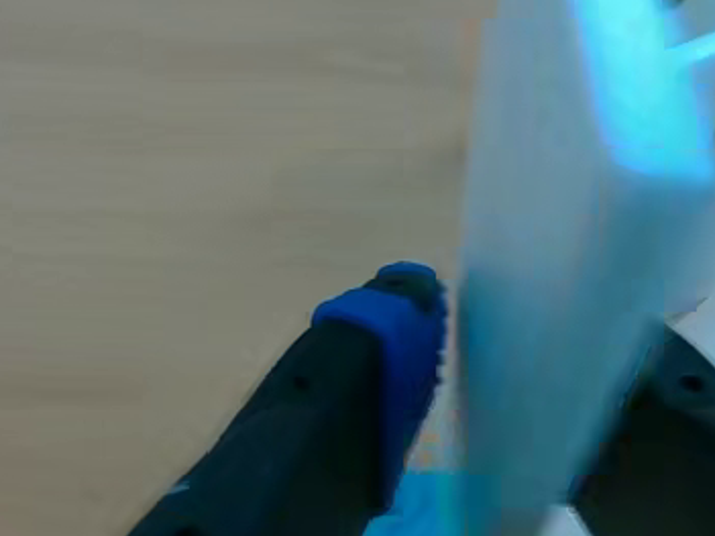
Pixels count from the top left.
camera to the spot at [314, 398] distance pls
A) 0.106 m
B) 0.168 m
A

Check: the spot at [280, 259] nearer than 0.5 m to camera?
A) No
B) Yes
B

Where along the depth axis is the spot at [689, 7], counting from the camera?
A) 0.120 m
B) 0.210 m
B

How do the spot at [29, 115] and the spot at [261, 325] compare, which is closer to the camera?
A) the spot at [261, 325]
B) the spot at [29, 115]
A

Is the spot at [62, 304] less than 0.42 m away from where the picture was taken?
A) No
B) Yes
B

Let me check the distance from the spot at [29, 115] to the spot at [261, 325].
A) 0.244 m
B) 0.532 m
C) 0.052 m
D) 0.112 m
D

